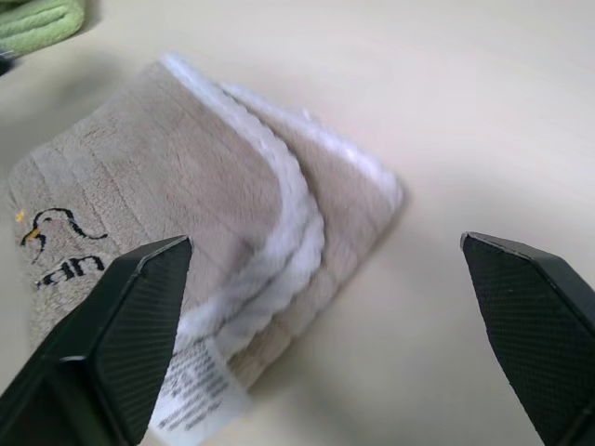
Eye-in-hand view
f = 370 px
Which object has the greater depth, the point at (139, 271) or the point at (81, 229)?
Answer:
The point at (81, 229) is the farther one.
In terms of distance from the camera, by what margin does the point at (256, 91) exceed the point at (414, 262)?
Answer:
Estimated 2.5 inches.
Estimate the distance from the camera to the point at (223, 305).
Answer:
Close to 4.9 inches.
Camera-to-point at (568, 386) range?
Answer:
Close to 2.4 inches.
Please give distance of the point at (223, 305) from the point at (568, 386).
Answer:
3.7 inches
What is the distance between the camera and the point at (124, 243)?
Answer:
Approximately 5.6 inches.
